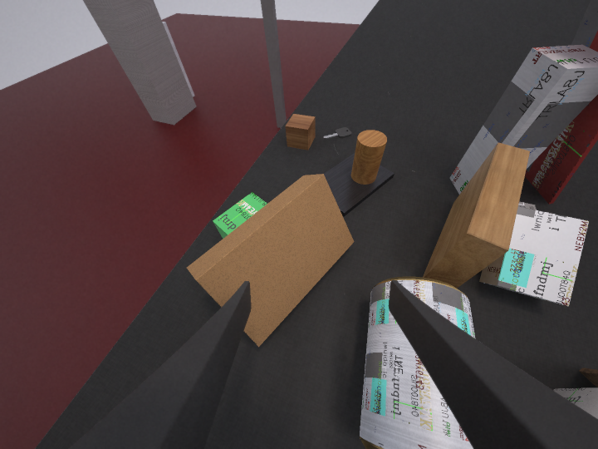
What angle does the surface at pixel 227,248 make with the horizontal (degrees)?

32

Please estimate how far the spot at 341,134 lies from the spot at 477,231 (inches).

11.2

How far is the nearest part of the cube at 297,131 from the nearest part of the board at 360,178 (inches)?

2.5

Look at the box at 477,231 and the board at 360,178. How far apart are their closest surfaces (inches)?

3.3

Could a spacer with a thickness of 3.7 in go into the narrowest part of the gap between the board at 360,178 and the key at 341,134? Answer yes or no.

No.

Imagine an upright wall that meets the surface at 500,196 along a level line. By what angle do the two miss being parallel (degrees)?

90

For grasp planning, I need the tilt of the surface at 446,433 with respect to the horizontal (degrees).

0

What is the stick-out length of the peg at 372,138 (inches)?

2.4

